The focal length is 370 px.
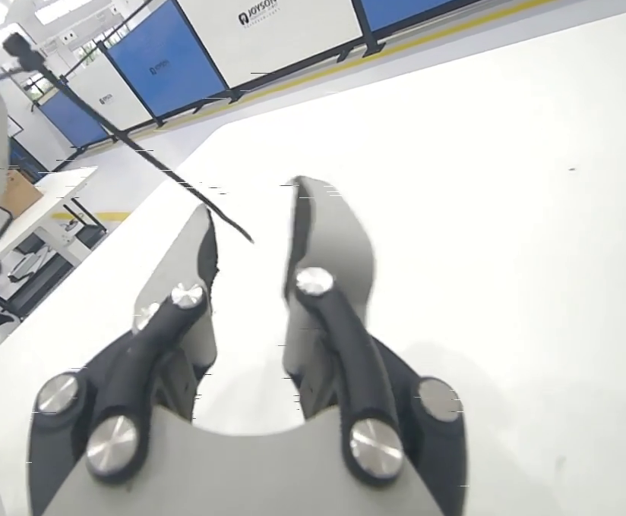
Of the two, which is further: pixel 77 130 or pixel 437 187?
pixel 77 130

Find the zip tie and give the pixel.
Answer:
(160, 168)

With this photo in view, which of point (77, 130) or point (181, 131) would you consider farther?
point (77, 130)

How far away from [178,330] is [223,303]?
230mm

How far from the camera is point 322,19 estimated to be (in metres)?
2.192

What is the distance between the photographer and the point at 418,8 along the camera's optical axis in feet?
6.500

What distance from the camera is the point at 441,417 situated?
74mm

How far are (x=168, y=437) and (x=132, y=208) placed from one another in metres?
2.681

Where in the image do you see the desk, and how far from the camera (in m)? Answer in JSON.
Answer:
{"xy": [523, 196], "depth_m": 0.253}

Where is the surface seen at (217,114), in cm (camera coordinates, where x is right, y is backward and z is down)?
(-81.3, -278.1, -126.5)

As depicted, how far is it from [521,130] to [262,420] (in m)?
0.291

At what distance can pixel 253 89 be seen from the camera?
2.792m

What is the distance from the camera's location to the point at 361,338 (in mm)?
78

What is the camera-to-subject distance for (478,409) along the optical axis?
18.5 cm

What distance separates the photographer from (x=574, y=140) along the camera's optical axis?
0.872ft

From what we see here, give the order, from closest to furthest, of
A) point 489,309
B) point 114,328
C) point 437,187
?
point 489,309 < point 437,187 < point 114,328

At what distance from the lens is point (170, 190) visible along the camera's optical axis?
0.536 metres

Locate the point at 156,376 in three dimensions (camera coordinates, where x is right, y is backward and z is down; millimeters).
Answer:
(-32, -70, 24)

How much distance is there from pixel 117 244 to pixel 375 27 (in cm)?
233.9
